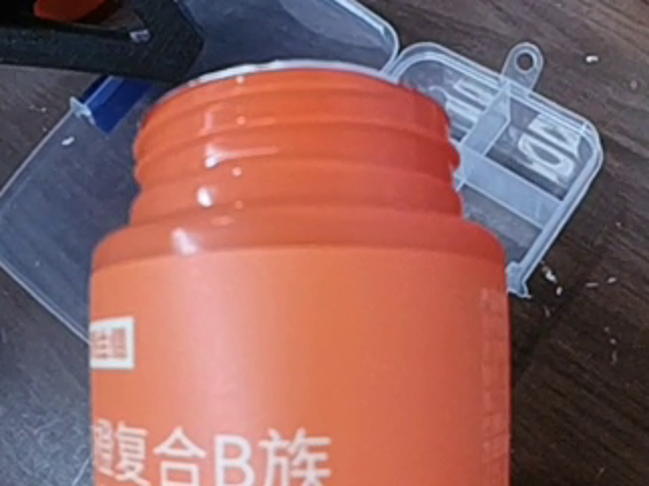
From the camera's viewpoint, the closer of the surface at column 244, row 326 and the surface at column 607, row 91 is the surface at column 244, row 326.
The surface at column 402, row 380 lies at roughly 61 mm from the camera.
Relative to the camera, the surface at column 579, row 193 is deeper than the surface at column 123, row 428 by 118 mm.
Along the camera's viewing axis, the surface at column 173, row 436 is 60 mm out.
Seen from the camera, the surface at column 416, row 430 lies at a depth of 61 mm.
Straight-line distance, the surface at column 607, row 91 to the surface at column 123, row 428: 181 mm.
